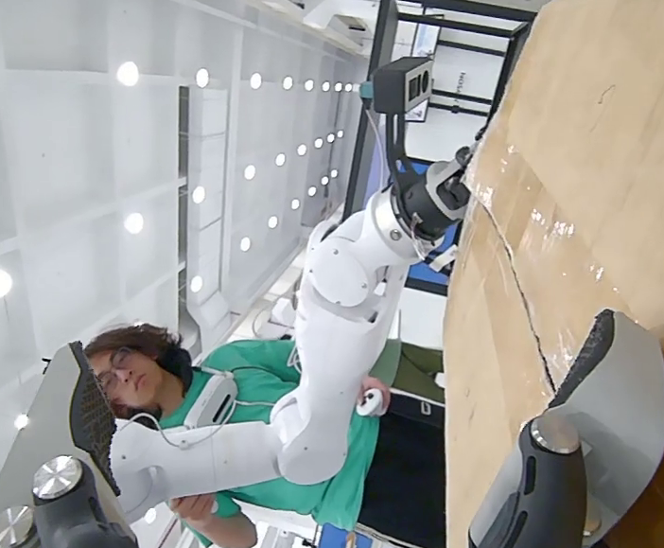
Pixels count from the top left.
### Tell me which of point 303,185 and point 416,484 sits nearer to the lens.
point 416,484

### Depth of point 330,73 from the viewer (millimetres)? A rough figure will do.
6361

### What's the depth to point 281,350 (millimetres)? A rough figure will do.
1139

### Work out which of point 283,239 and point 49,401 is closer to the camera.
point 49,401

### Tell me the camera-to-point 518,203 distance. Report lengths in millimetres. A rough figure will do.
224

